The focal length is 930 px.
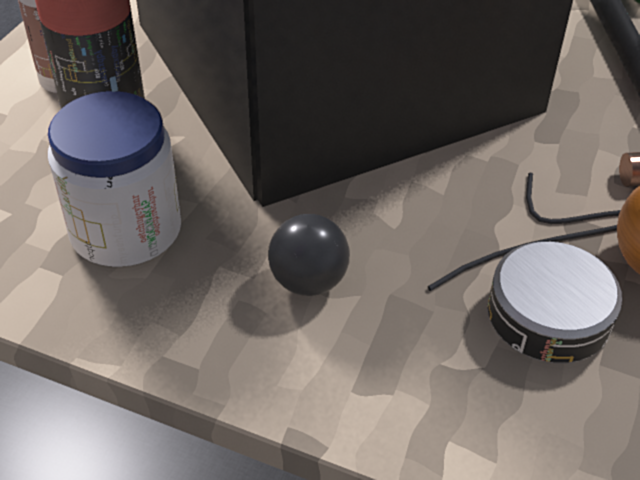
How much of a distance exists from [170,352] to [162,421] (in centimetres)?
4.5

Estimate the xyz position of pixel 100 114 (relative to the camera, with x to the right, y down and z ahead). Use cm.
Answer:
(-14.9, -8.5, 63.1)

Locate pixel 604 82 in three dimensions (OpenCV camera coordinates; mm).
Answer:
(254, -140, 832)

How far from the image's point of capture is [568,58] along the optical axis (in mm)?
856

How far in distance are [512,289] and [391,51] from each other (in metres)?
0.191

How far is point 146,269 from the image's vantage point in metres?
0.671

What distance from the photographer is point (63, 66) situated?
27.19 inches

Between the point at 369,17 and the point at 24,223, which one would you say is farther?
the point at 24,223

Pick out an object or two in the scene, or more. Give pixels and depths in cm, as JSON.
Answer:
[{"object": "can", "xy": [553, 302], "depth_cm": 61.0}, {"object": "ball", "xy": [308, 254], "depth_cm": 61.6}]

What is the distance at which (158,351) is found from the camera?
0.621 m

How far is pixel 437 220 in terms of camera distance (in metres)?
0.710

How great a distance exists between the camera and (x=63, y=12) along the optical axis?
65.3 cm

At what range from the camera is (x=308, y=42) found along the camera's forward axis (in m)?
0.628

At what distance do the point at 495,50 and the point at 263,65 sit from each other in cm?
20.0

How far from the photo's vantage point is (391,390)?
1.977 feet

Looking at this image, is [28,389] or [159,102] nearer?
[159,102]

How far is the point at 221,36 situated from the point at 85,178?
142mm

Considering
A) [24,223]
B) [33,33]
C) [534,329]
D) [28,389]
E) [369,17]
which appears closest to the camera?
[534,329]
